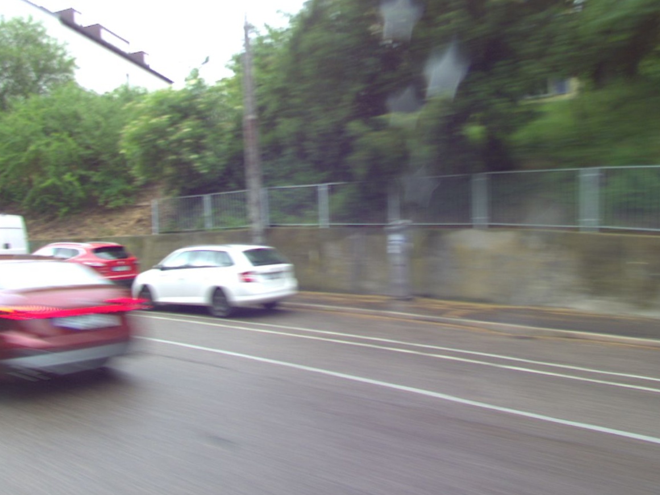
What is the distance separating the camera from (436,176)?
522 inches

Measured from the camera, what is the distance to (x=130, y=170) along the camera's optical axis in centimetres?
2257

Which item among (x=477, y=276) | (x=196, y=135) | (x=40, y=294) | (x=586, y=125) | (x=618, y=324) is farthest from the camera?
(x=196, y=135)

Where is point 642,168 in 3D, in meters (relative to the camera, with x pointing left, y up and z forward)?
(-6.00, 1.48, 11.26)

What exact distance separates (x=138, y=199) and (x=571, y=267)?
17.9 metres

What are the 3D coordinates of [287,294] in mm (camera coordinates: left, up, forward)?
(897, -955, 11754)

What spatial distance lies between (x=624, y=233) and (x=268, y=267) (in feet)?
21.7

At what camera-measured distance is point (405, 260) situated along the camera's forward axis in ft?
42.0

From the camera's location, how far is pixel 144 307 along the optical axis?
526 centimetres

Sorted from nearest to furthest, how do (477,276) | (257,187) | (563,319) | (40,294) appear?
(40,294)
(563,319)
(477,276)
(257,187)

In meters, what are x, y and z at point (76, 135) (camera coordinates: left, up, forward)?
(10.65, 4.58, 23.33)

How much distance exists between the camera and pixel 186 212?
20.2 m

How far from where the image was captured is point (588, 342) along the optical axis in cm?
837

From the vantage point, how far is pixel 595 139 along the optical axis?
14434mm

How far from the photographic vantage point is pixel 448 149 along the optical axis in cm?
1282

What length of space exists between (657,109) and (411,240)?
8509 mm

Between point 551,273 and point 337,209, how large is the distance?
6.89m

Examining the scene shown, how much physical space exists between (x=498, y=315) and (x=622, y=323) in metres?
1.99

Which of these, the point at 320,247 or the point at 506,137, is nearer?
the point at 506,137

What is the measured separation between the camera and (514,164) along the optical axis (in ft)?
46.4

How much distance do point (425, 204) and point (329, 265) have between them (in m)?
2.93

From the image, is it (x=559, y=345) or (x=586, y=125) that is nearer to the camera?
(x=559, y=345)

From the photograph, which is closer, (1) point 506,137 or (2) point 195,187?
(1) point 506,137
